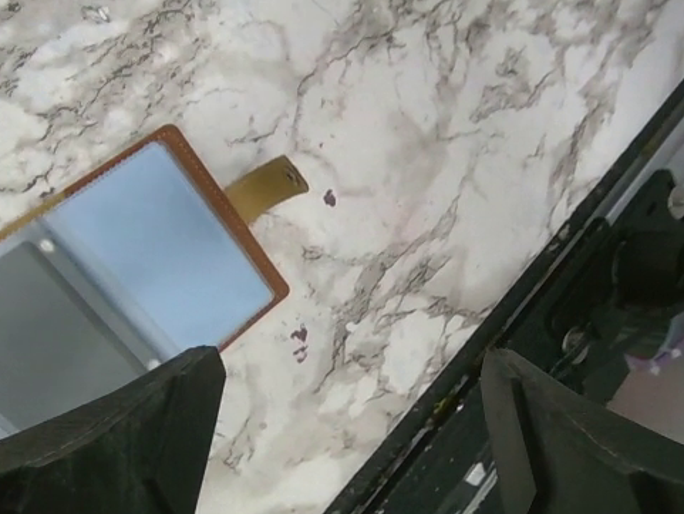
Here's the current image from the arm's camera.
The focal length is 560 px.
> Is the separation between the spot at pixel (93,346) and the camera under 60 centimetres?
yes
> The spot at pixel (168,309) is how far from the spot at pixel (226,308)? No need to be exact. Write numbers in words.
three centimetres
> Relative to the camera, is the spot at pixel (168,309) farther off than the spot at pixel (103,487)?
yes
